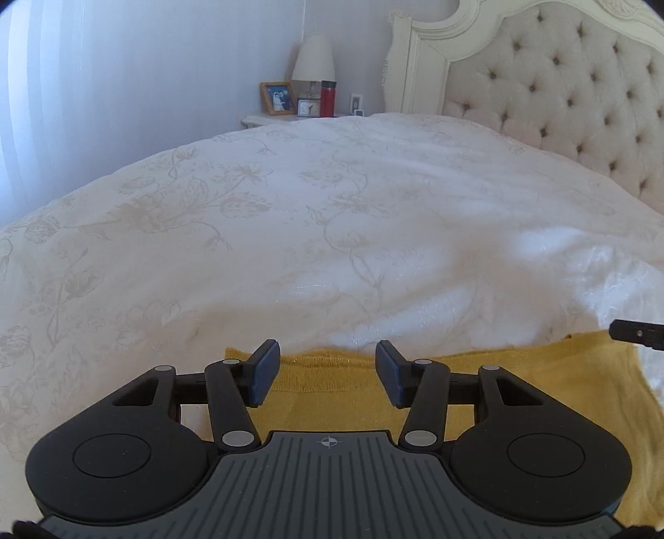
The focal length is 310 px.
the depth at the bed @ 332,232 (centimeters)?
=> 33.3 cm
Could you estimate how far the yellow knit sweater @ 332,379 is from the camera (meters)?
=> 0.195 m
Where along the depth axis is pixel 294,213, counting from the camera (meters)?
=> 0.356 m
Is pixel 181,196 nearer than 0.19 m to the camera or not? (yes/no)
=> no
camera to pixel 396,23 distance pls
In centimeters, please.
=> 93.3 cm
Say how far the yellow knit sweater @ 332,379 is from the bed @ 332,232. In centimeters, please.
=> 18.0 cm
